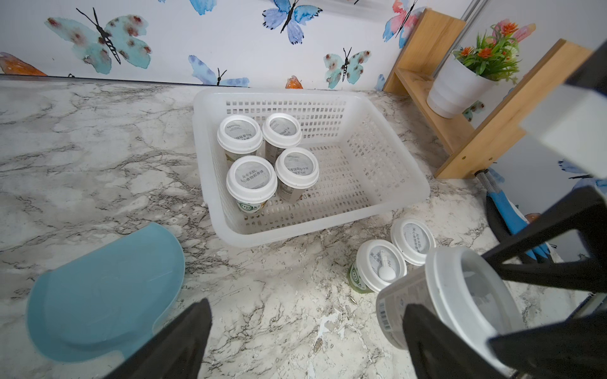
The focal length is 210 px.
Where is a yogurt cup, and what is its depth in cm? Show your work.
Pixel: (251, 182)
Endpoints: (237, 159), (265, 202)
Size in the image = √((265 - 237)² + (202 - 159)²) = 51 px
Actual size ≈ 6.9 cm
Distance = focal length · actual size / size in the image = 210 · 6.9 / 51 = 28.4 cm
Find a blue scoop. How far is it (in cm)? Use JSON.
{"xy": [98, 303], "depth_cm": 24.7}
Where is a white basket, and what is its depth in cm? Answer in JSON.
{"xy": [371, 180], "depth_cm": 43.9}
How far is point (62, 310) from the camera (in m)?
0.236
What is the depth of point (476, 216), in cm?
51.0
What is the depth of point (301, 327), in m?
0.292
